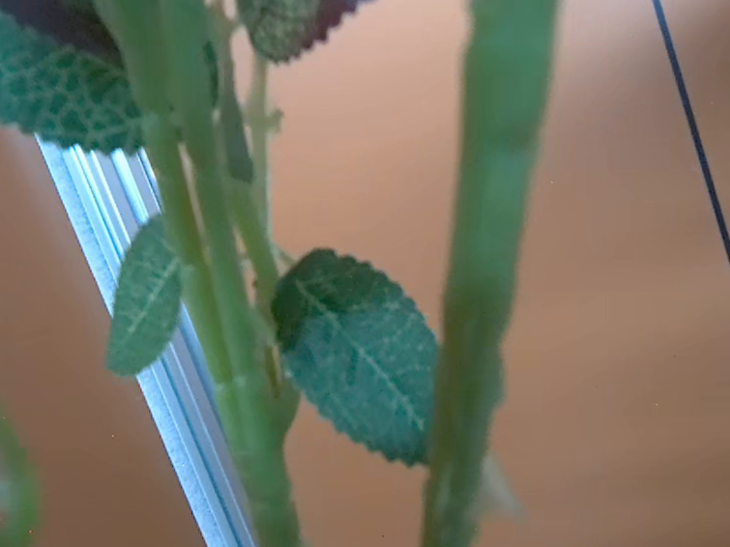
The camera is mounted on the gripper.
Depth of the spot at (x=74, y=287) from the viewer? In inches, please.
16.8
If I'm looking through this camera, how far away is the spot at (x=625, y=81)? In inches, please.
11.1
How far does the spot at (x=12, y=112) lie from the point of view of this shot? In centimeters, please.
8.3
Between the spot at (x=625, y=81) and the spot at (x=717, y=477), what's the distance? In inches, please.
7.2
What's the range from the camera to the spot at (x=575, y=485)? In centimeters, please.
33.9
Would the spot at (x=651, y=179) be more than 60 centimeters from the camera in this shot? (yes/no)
No.
